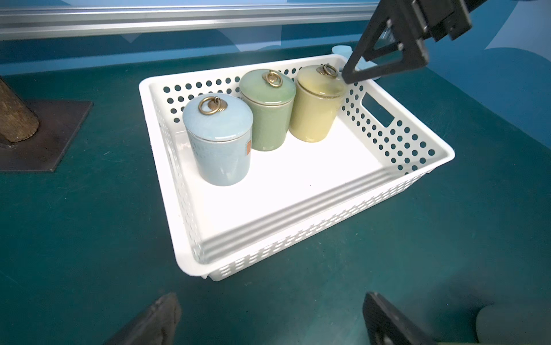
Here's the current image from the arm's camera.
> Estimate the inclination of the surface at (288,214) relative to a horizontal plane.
2 deg
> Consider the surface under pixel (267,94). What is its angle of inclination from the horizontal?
19 deg
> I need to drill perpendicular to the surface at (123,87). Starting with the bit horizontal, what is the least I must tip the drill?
90 deg
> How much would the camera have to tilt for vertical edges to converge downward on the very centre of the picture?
38 deg
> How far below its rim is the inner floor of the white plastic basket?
8 centimetres
